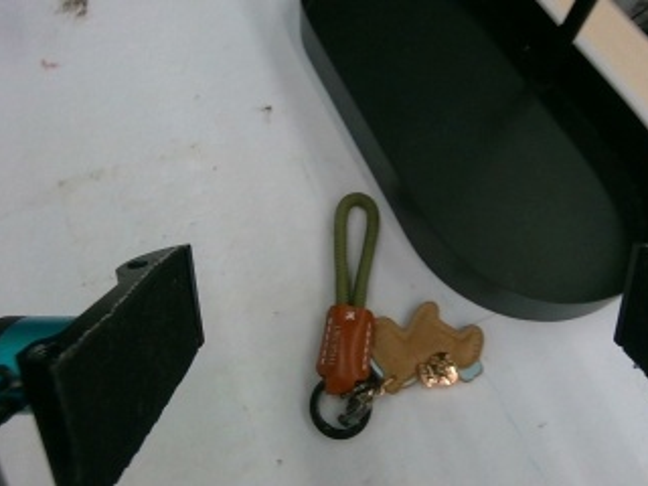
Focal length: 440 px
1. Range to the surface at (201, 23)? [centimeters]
Around 30.2 cm
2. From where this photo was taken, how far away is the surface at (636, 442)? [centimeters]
Around 19.2 cm
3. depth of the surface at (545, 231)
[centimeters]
Around 23.7 cm
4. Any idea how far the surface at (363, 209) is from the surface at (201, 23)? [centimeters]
Around 17.8 cm
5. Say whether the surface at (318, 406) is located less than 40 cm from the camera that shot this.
Yes
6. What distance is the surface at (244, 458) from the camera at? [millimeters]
Around 186 mm
